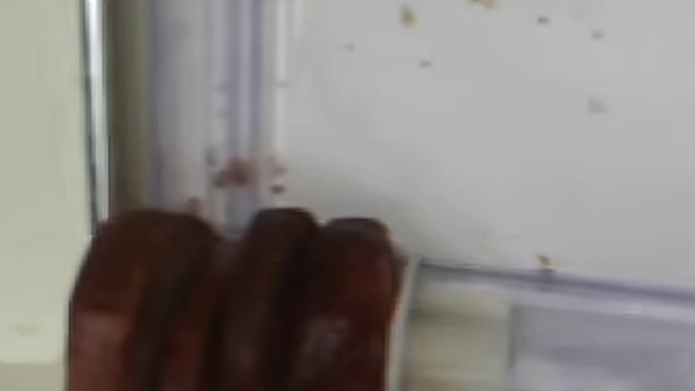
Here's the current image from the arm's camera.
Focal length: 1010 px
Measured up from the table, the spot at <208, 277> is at 2 in.
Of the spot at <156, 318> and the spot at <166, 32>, the spot at <166, 32> is lower.
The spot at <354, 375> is 2 in above the table.
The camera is 7 in above the table.
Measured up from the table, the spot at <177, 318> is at 2 in.
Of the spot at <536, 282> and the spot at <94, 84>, the spot at <536, 282> is lower.
